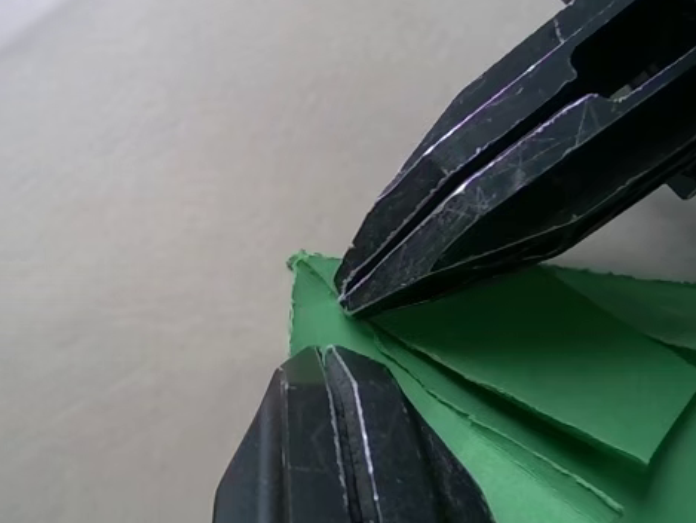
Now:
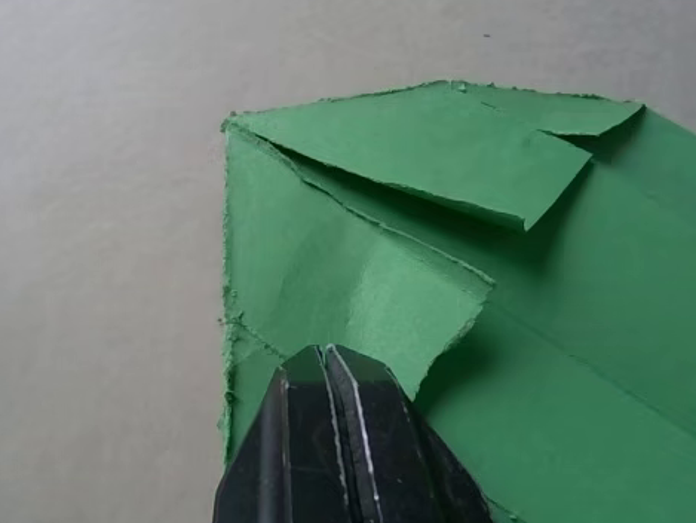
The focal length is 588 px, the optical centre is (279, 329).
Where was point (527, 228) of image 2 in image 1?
[646, 465]
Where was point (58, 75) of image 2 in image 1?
[111, 189]
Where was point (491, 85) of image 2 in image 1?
[586, 270]
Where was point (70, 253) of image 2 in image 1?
[106, 427]
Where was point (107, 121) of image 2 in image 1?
[162, 256]
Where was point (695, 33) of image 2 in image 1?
out of view
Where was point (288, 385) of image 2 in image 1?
on the gripper
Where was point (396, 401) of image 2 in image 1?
on the gripper
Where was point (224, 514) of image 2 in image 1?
on the gripper
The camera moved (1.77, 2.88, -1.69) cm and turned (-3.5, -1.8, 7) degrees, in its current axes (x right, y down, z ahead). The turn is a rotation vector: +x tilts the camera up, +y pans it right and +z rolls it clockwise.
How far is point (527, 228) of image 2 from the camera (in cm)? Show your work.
In image 1: (646, 465)
Lens distortion: small
With the camera's turn undone = (646, 465) rotated by (3.5, 1.8, -7) degrees = (680, 383)
Disparity in y = 383 - 228 = 155 px
Pixels from centre = 383 - 329 = 54 px
Depth = (focal length × move down - pixels from centre × move ahead) / disparity = (588 × 2.88 - 54 × (-1.69)) / 155 = (1693.44 - (-91.26)) / 155 = 1784.7 / 155 = 11.5 cm
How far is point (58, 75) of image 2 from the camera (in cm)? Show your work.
In image 1: (111, 189)
Lens distortion: small
With the camera's turn undone = (111, 189) rotated by (3.5, 1.8, -7) degrees = (110, 173)
Disparity in y = 173 - 75 = 98 px
Pixels from centre = 173 - 329 = -156 px
Depth = (focal length × move down - pixels from centre × move ahead) / disparity = (588 × 2.88 - (-156) × (-1.69)) / 98 = (1693.44 - 263.64) / 98 = 1429.8 / 98 = 14.6 cm
